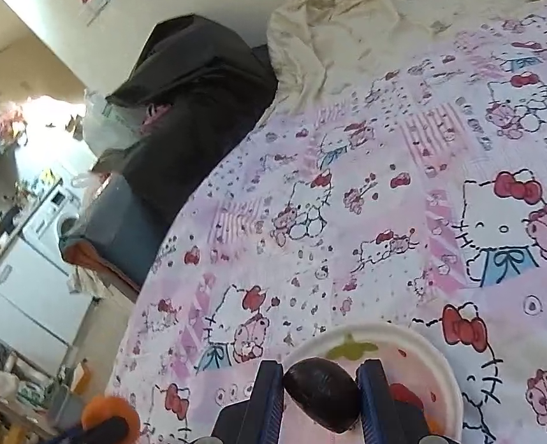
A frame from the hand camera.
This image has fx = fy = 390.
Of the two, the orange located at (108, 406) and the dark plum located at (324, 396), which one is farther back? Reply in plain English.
Between the dark plum located at (324, 396) and the orange located at (108, 406), the one that lies farther from the camera is the orange.

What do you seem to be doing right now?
I seem to be moving a dark, rounded object over a plate, either to place it there or to lift it away.

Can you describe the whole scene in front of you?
My black gripper fingers hold a shiny dark object above a round, light-coloured plate with red, green and orange on it. The plate rests on a pale pink sheet printed with cartoon cats and red bows. Cream cloth and a dark, bulky item are farther back, with a cluttered room and white appliances on the left.

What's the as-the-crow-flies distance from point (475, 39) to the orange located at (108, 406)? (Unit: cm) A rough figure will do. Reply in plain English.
The distance of point (475, 39) from the orange located at (108, 406) is about 80 cm.

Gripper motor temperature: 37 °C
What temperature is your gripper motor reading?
37 °C

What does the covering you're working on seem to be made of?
Printed fabric

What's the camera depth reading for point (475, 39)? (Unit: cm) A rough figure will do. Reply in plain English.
Measured from the camera, point (475, 39) is 63 cm away.

